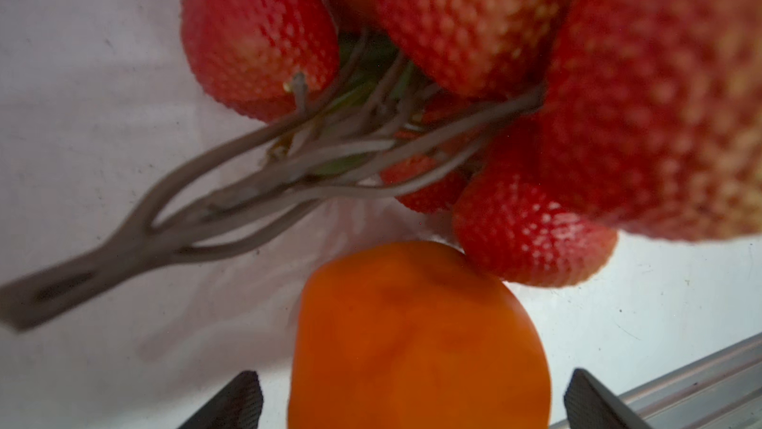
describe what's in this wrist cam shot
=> A bunch of red strawberry-like fruits on brownish-grey stems lies next to a rounded orange object on a pale surface, with dark gripper tips at the bottom edge.
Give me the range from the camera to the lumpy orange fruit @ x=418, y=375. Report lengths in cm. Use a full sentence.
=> The camera sees the lumpy orange fruit @ x=418, y=375 at a depth of 6.9 centimetres.
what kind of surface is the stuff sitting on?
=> It's a plain white or pale surface with a few small specks and marks on it.
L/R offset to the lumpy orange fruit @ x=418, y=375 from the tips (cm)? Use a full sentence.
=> Lining my fingers up with the lumpy orange fruit @ x=418, y=375 takes a sideways move of 0.3 centimetres to the right.
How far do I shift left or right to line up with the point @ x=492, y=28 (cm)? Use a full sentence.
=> To be in line with the point @ x=492, y=28, the fingertips should slide 1.4 centimetres to the right.
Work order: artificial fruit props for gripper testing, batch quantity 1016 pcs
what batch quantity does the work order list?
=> The work order lists a batch quantity of 1016 pcs.
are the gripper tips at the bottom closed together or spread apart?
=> They're spread apart, one on each side near the bottom of the frame.
